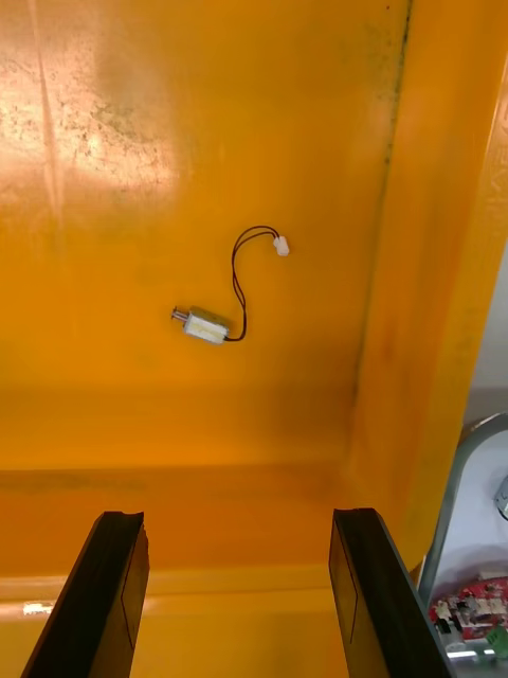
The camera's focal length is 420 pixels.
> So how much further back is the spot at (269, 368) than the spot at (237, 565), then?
3.3 centimeters
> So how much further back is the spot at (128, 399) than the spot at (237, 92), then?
5.1 centimeters
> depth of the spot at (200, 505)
22.6 centimeters
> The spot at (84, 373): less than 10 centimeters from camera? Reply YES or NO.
NO
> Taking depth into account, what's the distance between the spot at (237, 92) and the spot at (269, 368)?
13.3 centimeters
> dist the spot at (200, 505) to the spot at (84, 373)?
9.5 centimeters
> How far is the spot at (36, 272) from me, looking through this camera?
19.9 centimeters
